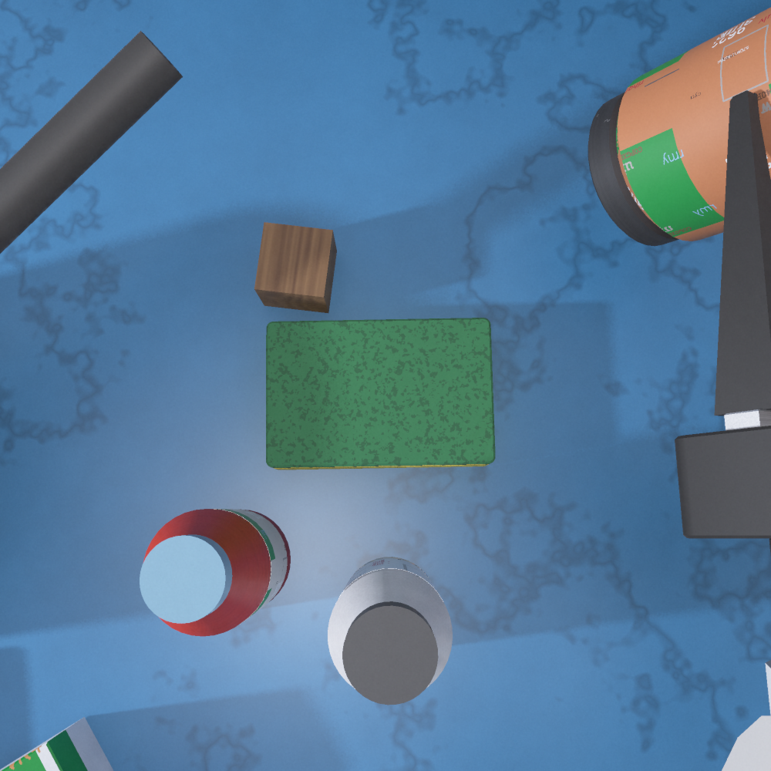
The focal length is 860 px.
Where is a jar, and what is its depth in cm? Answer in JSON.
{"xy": [679, 136], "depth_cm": 32.4}
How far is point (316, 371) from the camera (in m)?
0.402
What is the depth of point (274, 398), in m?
0.401
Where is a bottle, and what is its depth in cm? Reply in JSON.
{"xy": [389, 631], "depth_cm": 26.9}
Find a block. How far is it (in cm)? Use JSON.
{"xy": [296, 267], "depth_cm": 40.3}
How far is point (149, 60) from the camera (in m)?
0.321
